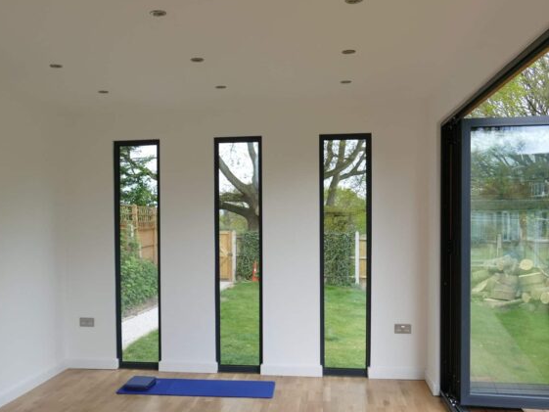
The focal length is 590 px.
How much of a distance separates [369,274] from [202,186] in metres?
1.85

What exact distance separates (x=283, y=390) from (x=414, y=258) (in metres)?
1.76

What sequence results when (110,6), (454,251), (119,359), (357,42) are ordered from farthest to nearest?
(119,359) > (454,251) > (357,42) > (110,6)

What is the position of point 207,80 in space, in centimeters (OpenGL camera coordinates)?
(-54, 101, -476)

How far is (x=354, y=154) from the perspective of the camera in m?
5.83

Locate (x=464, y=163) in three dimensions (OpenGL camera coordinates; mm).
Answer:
(1398, 306, -4518)

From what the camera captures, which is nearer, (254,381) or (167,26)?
(167,26)

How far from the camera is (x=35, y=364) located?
529cm

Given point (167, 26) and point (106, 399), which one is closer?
point (167, 26)

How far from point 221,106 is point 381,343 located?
2749 mm

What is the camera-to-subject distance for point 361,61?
4329 millimetres

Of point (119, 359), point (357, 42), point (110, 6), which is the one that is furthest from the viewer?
point (119, 359)

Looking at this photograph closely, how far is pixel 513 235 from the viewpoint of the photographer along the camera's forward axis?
438 cm

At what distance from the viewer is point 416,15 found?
3390 mm

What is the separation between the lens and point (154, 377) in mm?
5472

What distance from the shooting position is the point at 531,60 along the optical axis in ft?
9.91

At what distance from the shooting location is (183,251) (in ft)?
19.2

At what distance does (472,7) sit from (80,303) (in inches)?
179

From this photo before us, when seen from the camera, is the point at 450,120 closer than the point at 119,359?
Yes

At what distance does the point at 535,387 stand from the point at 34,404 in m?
3.89

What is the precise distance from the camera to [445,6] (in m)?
3.27

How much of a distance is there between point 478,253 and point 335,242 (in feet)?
5.19

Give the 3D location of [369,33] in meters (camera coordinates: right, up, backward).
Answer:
(0.57, 1.04, -3.70)
